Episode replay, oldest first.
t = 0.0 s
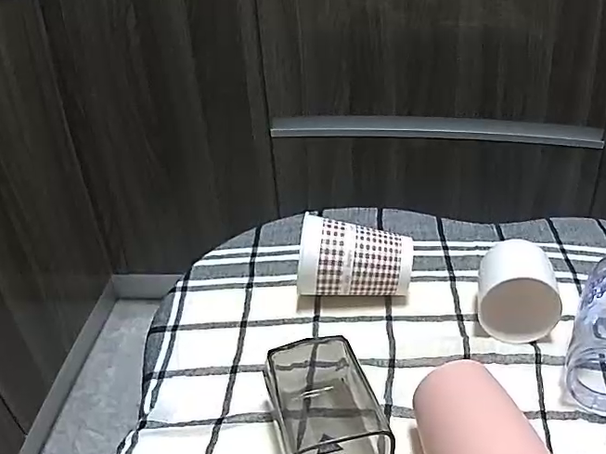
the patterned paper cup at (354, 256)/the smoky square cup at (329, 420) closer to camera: The smoky square cup
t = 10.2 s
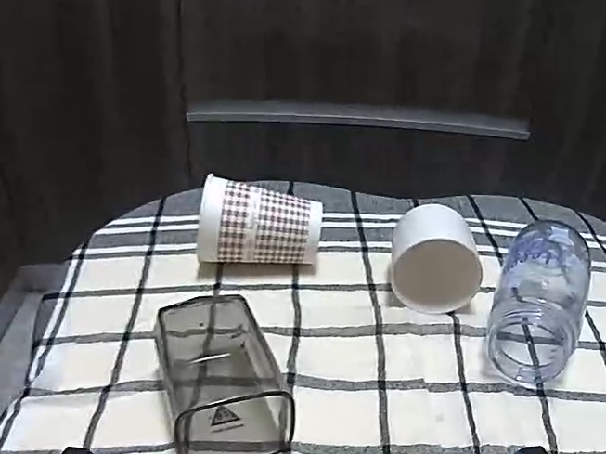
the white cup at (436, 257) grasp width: 6.5 cm
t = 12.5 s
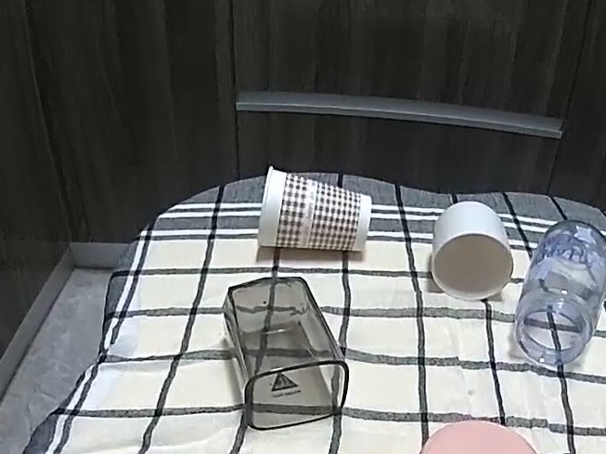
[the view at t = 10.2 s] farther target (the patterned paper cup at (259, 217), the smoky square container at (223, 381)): The patterned paper cup
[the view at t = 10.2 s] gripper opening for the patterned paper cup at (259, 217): 6.1 cm
